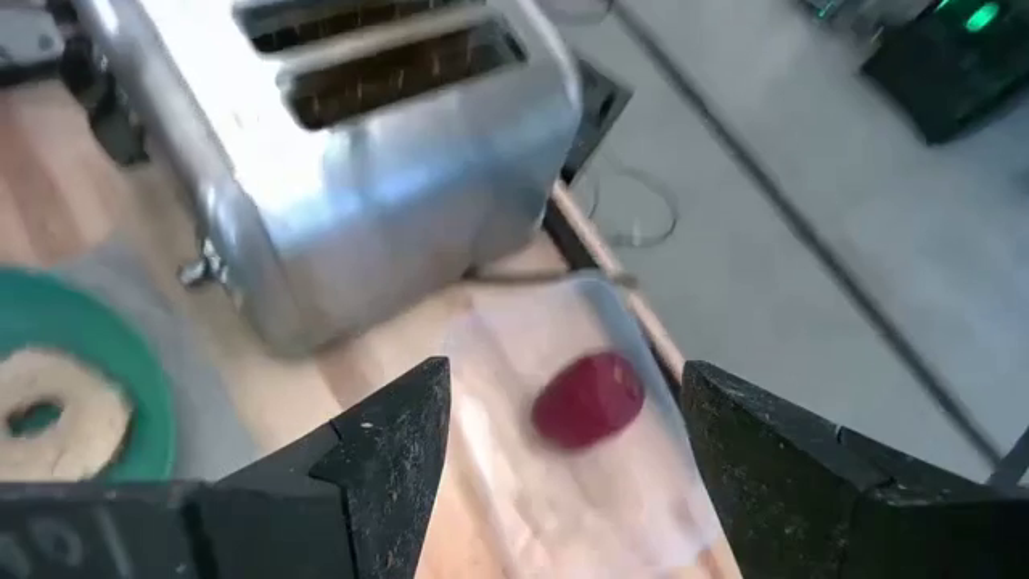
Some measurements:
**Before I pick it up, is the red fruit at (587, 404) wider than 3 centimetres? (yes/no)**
yes

